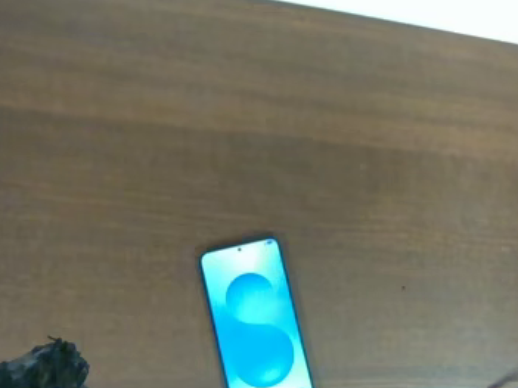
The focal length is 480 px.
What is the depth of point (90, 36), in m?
0.46
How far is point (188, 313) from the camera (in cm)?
43.3
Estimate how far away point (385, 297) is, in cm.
48.1
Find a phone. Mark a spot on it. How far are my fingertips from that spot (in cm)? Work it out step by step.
Where the fingertips would meet: pixel (309, 374), depth ≈ 9.5 cm
Phone: pixel (261, 351), depth ≈ 43.3 cm
Forward = object depth − fingertip depth = 43.3 − 9.5 = 33.8 cm
Right of the fingertips ≈ -4.7 cm
Down from the fingertips ≈ 9.9 cm
Straight-line distance = √(forward² + right² + down²) = √(33.8² + (-4.7)² + 9.9²) = 35.5 cm
